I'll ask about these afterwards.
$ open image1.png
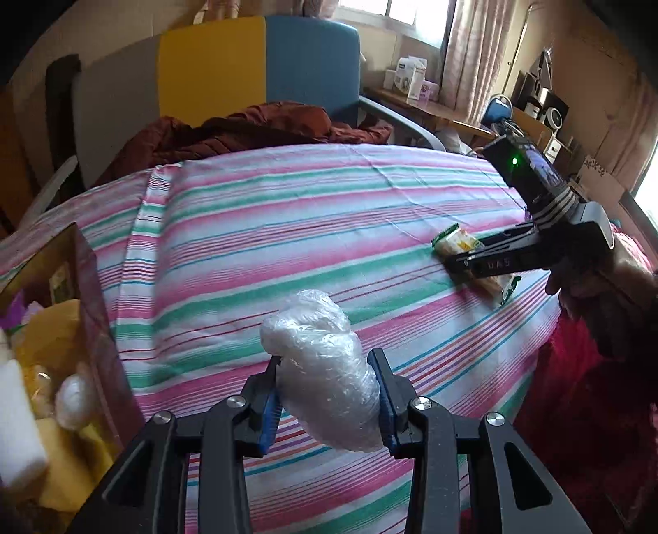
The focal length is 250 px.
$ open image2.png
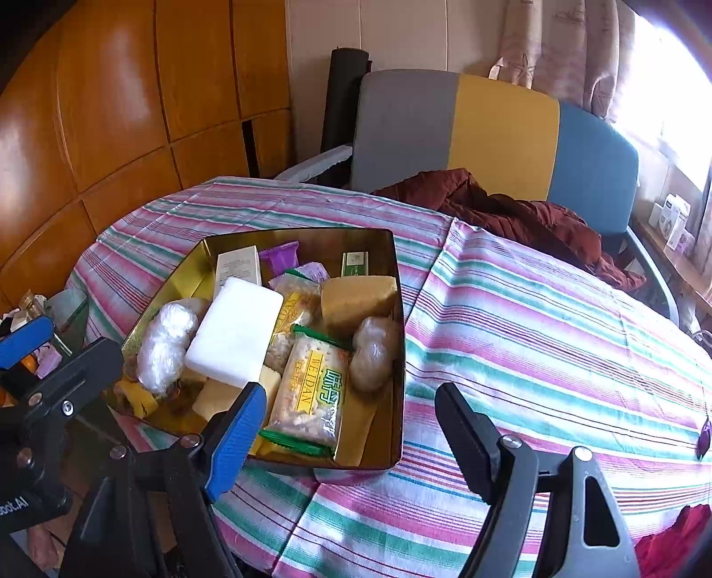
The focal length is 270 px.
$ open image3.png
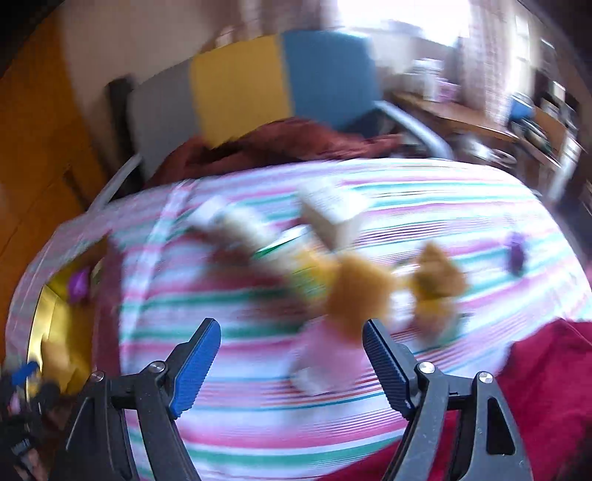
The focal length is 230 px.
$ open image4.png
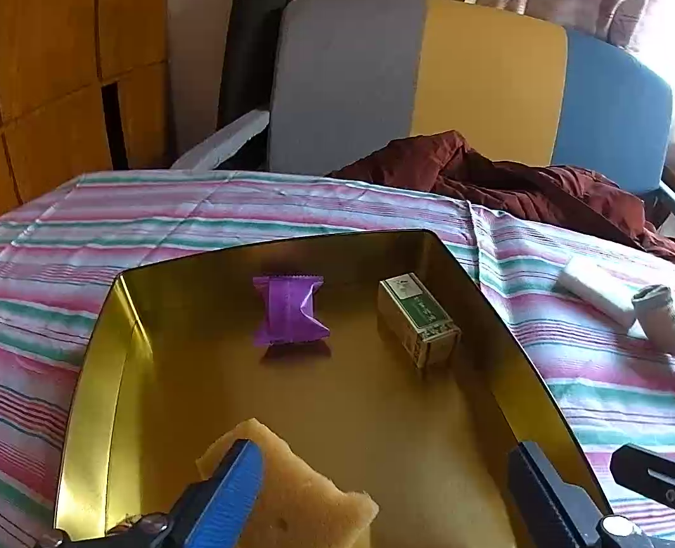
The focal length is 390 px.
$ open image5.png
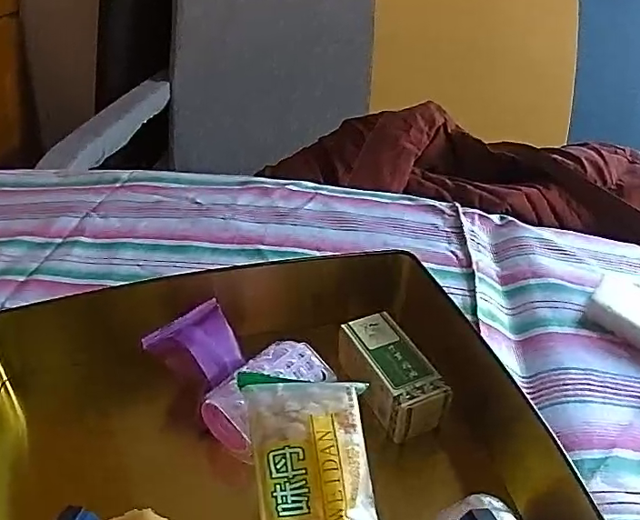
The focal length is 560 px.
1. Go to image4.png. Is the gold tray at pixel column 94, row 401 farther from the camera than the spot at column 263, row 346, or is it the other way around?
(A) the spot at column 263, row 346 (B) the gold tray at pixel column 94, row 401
(A)
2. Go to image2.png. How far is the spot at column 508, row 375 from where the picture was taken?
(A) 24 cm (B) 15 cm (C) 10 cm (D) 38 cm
(A)
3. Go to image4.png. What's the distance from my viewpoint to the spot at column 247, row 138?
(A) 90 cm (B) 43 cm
(A)
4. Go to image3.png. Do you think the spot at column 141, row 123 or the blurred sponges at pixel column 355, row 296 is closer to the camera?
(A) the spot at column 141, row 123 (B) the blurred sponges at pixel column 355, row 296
(B)
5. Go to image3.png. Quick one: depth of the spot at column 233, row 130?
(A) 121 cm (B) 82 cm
(B)
